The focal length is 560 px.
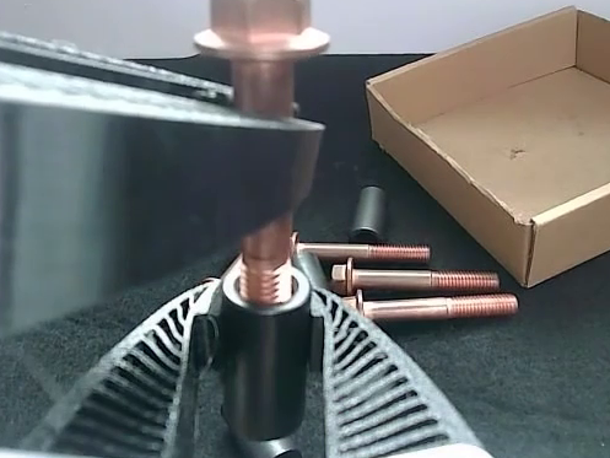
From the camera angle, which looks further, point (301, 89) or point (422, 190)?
point (301, 89)

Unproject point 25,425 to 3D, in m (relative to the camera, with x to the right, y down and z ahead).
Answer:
(-0.128, 0.090, 0.252)

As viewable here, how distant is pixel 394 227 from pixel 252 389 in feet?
0.652

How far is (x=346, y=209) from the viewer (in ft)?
1.077

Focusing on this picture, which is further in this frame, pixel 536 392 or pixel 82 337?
pixel 82 337

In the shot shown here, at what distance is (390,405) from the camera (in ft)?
0.312

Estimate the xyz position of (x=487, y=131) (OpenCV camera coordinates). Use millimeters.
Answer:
(112, -60, 349)

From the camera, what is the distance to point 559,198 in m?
0.295

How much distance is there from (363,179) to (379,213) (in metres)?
0.051

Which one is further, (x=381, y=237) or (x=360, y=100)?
(x=360, y=100)

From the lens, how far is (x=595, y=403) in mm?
222

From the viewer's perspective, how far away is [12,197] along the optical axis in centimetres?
5.4

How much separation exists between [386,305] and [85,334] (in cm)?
15.5

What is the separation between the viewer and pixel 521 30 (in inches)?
14.31

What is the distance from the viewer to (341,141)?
37.7 cm

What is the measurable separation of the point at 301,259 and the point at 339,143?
0.127m

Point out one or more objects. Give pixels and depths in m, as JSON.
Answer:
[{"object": "black cylindrical sleeve", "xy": [265, 360], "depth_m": 0.121}]

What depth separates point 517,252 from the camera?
25.2cm
